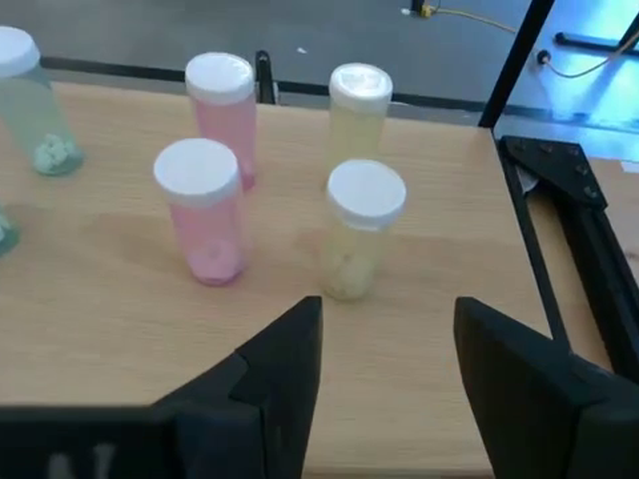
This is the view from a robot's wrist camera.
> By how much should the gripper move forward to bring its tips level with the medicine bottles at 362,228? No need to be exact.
4 centimeters
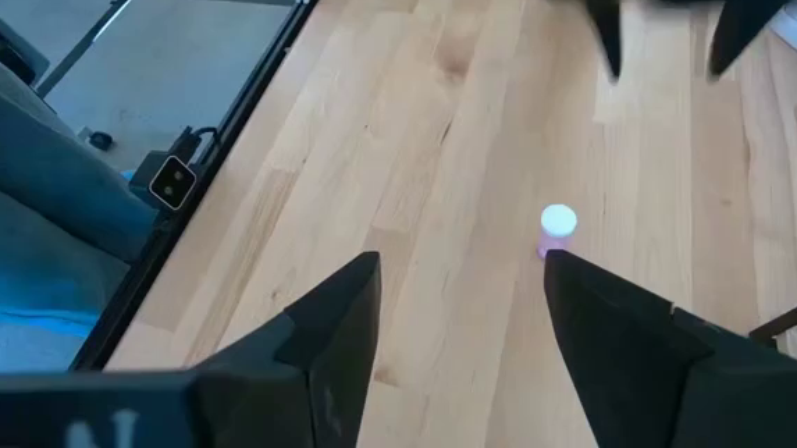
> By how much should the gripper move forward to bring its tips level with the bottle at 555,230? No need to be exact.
21 centimeters
